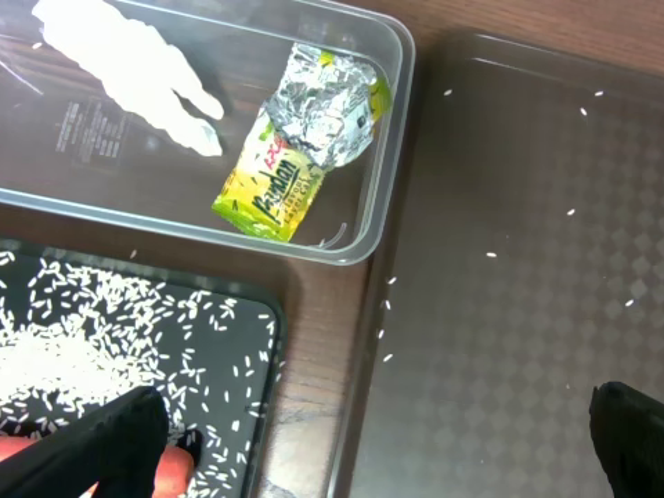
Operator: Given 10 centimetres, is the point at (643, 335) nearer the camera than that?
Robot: no
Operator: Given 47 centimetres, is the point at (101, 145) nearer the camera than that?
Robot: yes
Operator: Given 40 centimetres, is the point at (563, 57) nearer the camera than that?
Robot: yes
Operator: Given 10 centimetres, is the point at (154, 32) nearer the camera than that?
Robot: no
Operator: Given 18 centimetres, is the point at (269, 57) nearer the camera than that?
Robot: no
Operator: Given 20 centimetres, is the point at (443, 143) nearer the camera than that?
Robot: no
